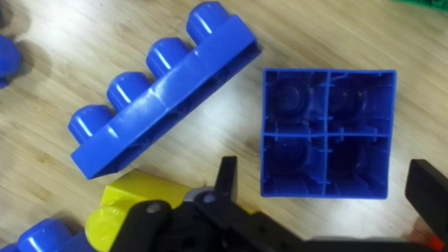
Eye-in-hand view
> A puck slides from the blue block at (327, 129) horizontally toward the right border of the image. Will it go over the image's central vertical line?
no
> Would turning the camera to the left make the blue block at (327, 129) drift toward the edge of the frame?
yes
